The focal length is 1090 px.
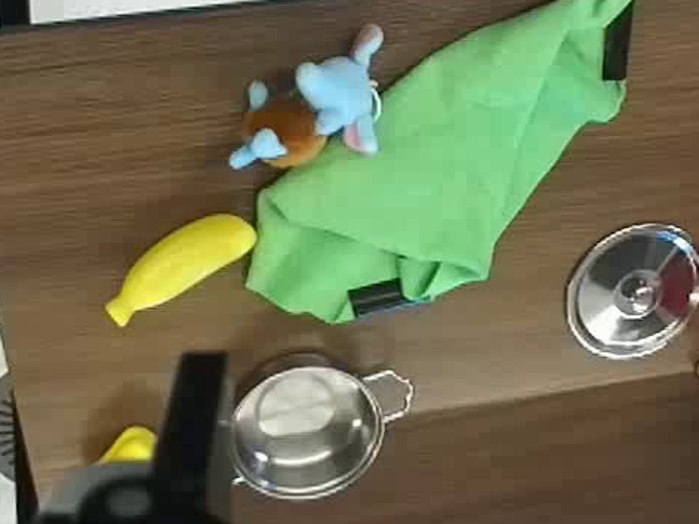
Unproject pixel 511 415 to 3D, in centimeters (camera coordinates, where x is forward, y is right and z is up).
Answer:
(75.6, 11.3, -10.7)

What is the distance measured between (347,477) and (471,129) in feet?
0.828

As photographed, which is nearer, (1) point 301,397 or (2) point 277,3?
(2) point 277,3

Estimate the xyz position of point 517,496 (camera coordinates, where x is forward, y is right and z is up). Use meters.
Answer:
(0.788, 0.122, -0.171)

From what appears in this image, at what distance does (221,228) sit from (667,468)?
387 mm

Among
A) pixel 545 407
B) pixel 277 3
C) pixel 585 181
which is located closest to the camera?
pixel 277 3

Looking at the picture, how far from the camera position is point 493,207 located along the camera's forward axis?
648 mm

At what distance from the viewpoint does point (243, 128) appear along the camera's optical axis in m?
0.619

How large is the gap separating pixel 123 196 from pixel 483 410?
11.38 inches

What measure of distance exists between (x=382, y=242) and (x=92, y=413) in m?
0.222

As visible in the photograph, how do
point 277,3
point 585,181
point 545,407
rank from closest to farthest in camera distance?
point 277,3, point 585,181, point 545,407

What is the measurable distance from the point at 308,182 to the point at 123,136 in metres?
0.109

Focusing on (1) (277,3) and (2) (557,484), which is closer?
(1) (277,3)

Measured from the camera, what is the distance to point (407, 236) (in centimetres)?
64.7

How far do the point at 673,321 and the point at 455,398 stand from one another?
15.7 centimetres

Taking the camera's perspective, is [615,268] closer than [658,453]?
Yes

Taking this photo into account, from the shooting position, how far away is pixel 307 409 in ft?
2.363

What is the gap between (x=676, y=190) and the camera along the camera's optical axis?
0.700m

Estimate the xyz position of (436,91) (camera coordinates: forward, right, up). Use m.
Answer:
(0.630, 0.050, 0.099)

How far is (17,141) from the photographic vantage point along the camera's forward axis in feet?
2.014

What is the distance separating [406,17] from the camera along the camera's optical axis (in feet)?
2.038

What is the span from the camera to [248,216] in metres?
0.661

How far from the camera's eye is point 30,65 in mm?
596
